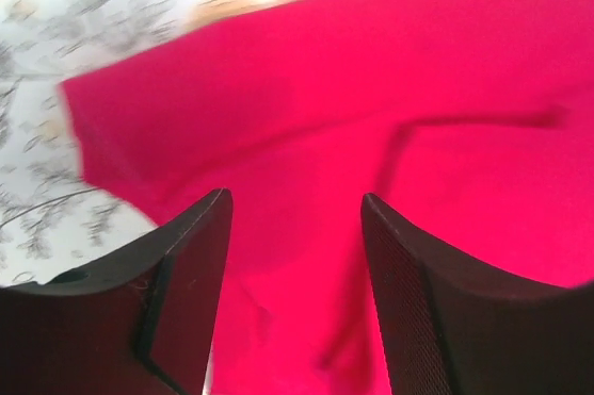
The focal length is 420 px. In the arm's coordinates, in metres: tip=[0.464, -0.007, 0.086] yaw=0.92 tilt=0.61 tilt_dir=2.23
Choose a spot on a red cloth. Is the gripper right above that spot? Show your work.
Red cloth: at (471, 91)
Spot straight below the gripper: (271, 148)
Error right in the image ≈ 0.107 m
Error up in the image ≈ 0.028 m
Image right, in the arm's axes = (cos(yaw), sin(yaw)) = (cos(0.92), sin(0.92)) = (0.606, 0.796)
Image up, in the arm's axes = (-sin(yaw), cos(yaw)) = (-0.796, 0.606)
Move = error right × image right + error up × image up = 0.107 × (0.606, 0.796) + 0.028 × (-0.796, 0.606) = (0.043, 0.102) m
Goal = tip + move = (0.464, -0.007) + (0.043, 0.102) = (0.507, 0.095) m
Distance to move = √(0.043² + 0.102²) = 0.111 m
Lined up (within 0.02 m)? 0.111 ≥ 0.02, so no
